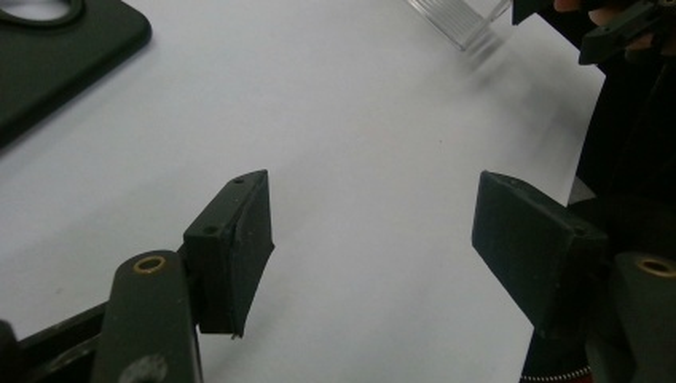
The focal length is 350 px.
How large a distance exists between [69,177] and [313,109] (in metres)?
0.130

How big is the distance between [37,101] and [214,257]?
13.4cm

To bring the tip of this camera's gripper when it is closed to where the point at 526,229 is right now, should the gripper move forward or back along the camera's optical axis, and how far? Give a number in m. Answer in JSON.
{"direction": "back", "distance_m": 0.028}

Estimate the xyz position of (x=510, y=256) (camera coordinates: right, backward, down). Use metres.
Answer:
(0.045, -0.090, 0.017)

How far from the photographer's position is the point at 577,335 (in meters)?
0.077

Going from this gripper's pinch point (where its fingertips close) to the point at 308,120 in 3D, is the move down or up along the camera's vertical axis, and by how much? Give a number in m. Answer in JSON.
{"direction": "up", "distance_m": 0.045}

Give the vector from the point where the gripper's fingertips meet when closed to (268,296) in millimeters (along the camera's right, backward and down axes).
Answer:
(-41, -42, 44)

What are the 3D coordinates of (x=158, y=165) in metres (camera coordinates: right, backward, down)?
(-0.084, -0.160, -0.012)

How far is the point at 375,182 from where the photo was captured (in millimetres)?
210

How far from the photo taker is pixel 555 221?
0.246ft

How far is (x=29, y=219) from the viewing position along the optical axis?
0.130 m

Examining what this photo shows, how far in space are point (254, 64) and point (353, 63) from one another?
77mm

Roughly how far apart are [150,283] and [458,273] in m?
0.179

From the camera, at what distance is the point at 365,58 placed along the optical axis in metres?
0.265

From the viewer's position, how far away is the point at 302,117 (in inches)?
8.29

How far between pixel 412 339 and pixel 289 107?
0.146 meters

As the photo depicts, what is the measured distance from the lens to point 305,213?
0.180m

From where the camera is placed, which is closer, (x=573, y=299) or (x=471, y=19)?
(x=573, y=299)

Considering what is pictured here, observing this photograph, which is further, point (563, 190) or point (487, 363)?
point (563, 190)

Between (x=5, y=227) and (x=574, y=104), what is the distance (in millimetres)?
477

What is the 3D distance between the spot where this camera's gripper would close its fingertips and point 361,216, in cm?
8.3

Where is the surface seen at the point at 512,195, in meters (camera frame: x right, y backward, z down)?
(0.046, -0.090, 0.001)

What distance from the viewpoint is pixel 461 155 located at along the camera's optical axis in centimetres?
25.7

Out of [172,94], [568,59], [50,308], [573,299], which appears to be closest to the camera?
[573,299]

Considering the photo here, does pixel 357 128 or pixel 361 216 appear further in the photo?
pixel 357 128

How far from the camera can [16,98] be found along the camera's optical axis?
140 mm

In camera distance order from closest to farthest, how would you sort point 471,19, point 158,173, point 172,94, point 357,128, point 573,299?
point 573,299 → point 158,173 → point 172,94 → point 357,128 → point 471,19
